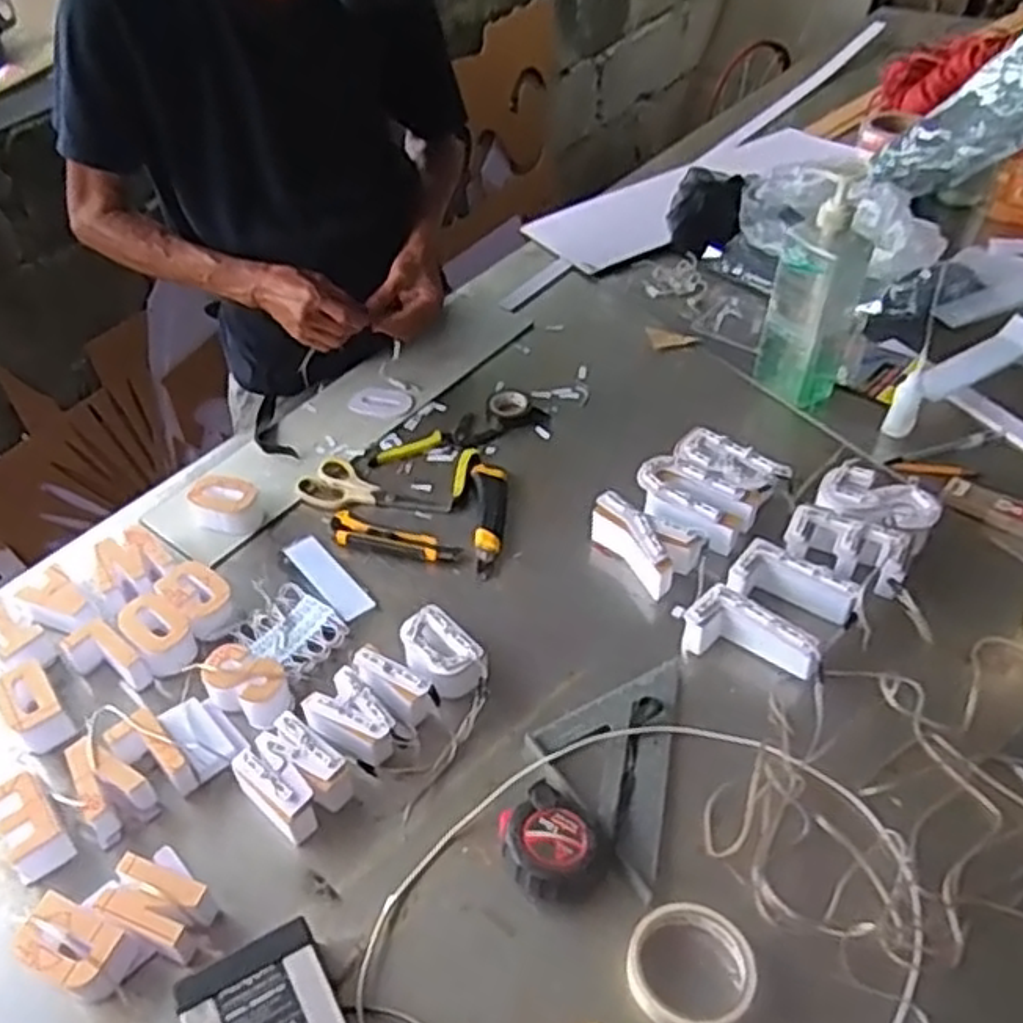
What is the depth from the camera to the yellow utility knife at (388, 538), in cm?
103.6
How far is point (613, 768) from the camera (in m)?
0.82
